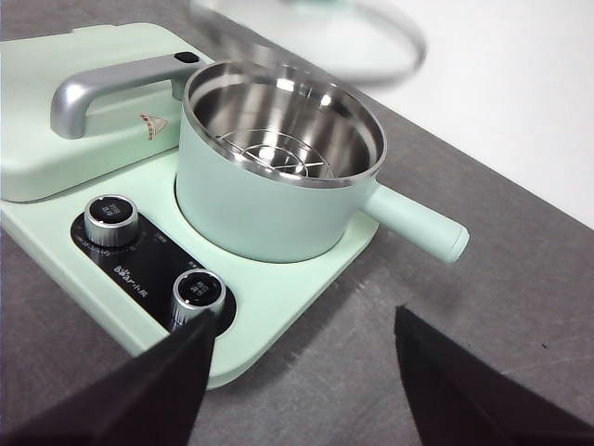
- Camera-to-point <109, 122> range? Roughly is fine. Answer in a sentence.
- I'd estimate 321 millimetres.
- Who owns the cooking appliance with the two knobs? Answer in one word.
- Unknown
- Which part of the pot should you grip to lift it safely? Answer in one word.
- Handle
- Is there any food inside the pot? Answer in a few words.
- No, none is visible.
